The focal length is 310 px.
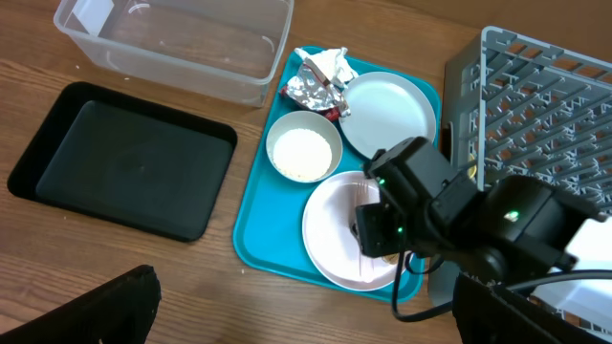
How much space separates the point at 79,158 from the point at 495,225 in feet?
1.795

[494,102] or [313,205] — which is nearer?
[313,205]

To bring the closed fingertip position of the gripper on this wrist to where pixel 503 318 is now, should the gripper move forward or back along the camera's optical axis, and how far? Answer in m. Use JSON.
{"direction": "back", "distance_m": 0.023}

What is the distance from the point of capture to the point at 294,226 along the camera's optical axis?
49.0 cm

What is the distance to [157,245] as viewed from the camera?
1.489 feet

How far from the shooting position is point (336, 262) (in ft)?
1.574

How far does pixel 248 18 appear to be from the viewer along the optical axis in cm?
56.8

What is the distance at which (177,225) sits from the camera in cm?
46.4

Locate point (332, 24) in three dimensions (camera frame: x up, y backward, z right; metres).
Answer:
(0.303, -0.631, 0.052)

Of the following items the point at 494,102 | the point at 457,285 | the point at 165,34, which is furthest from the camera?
the point at 494,102

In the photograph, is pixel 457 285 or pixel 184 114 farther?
pixel 184 114

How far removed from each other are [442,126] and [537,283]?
424mm

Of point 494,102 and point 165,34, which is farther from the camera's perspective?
point 494,102

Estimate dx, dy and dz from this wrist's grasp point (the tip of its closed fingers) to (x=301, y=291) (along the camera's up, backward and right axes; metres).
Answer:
(-0.145, -0.371, -0.007)

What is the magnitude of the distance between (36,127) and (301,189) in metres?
0.422

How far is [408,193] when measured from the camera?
0.935 feet

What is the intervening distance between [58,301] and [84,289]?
3.2 cm

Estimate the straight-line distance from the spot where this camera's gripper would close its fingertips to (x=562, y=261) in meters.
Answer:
0.206

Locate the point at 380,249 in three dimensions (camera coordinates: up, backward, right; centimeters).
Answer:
(-9.4, -38.0, 8.9)

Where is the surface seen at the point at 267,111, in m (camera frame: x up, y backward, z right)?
(0.108, -0.548, -0.070)

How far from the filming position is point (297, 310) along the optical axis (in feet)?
1.501

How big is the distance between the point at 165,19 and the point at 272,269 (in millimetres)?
487

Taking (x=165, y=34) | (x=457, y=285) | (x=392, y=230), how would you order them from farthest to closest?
(x=165, y=34)
(x=392, y=230)
(x=457, y=285)

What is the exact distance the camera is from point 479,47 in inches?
21.46

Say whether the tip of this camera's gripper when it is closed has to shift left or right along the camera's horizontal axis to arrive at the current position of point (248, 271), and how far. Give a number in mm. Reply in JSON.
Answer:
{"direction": "left", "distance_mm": 87}

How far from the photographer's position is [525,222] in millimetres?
224

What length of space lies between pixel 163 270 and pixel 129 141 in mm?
209
